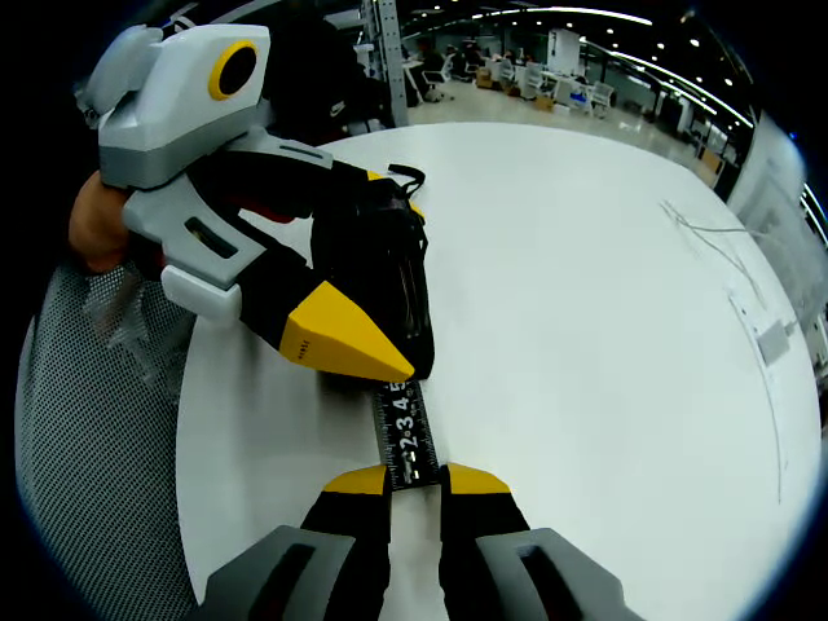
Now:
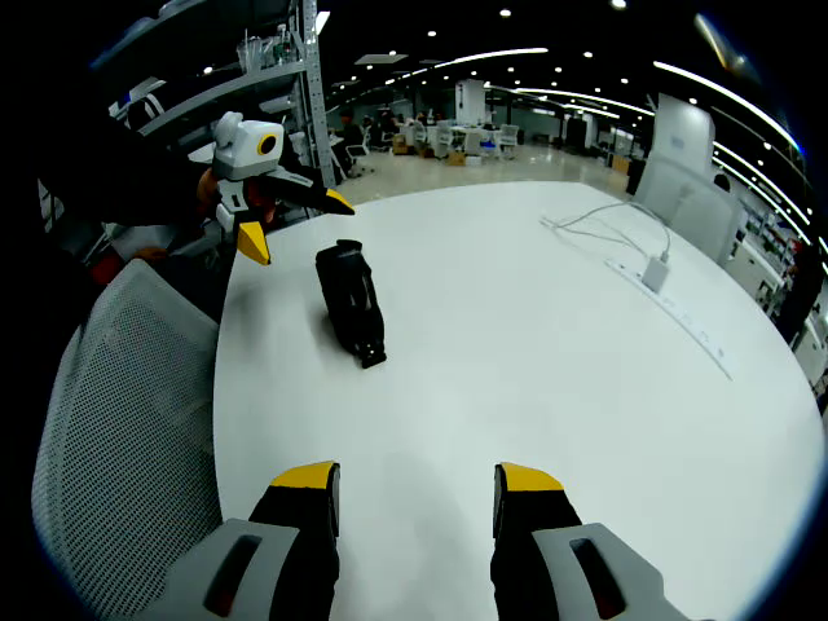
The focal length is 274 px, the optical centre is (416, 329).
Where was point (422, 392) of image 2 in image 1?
hidden
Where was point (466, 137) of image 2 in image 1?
[556, 85]
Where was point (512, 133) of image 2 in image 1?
[606, 93]
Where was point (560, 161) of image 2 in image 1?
[650, 134]
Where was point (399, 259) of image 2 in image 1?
[473, 214]
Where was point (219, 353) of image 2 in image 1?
[194, 327]
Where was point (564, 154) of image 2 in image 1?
[655, 129]
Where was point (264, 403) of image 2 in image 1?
[227, 434]
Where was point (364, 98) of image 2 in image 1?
[448, 29]
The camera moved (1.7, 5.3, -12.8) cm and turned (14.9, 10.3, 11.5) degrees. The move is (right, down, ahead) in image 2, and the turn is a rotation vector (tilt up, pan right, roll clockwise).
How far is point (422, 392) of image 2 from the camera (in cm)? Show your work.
Match in image 1: hidden, so can't triangulate
Estimated depth ≈ 21.9 cm
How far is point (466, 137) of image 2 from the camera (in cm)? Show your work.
Match in image 1: (556, 85)
Lens distortion: too large to triangulate
Estimated depth ≈ 335.3 cm
